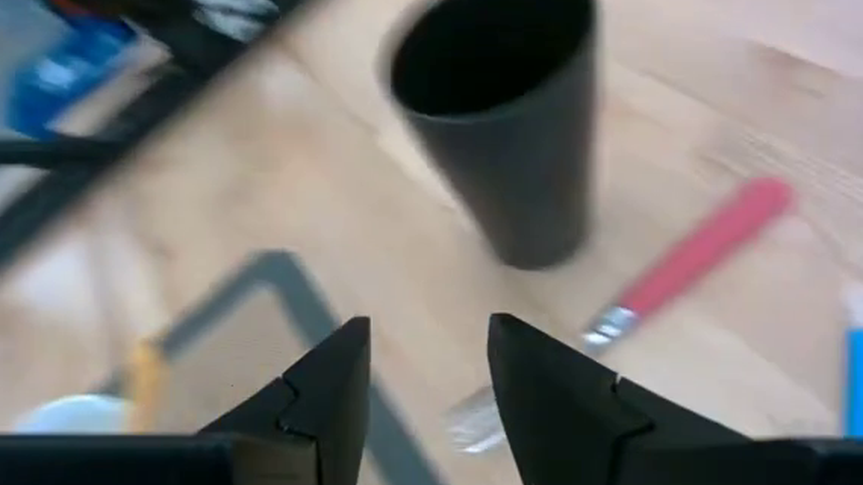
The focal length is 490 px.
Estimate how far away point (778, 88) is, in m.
0.255
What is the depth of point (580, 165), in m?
0.198
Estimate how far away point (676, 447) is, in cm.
4.9
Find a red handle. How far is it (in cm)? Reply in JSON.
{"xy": [736, 223], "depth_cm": 22.7}
